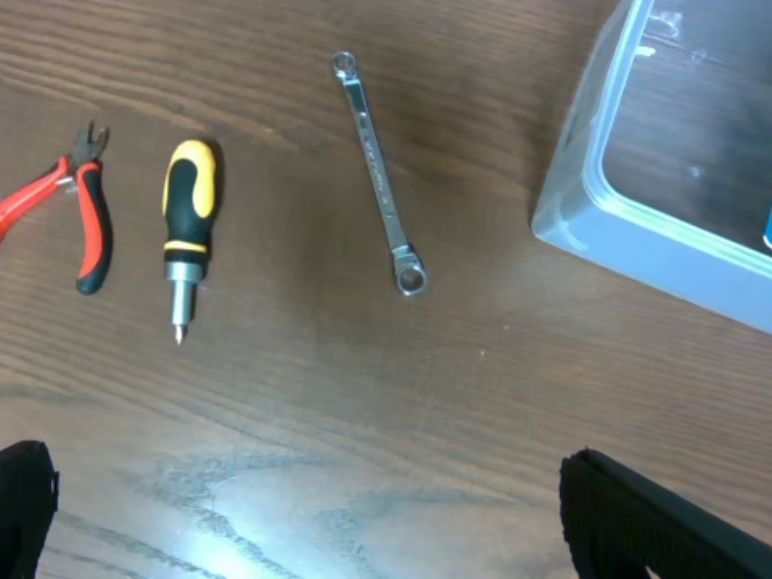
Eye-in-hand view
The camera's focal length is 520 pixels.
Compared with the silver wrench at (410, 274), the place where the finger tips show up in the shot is lower.
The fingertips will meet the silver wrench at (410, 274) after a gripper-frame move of 6.2 cm to the right, 6.0 cm down and 22.1 cm forward.
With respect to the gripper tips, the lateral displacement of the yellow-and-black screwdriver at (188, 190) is 7.0 cm to the left.
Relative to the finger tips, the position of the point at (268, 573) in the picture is lower.
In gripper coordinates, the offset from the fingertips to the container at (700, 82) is 25.6 cm to the right, 4.5 cm up and 29.3 cm forward.
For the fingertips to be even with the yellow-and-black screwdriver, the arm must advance 22.7 cm.
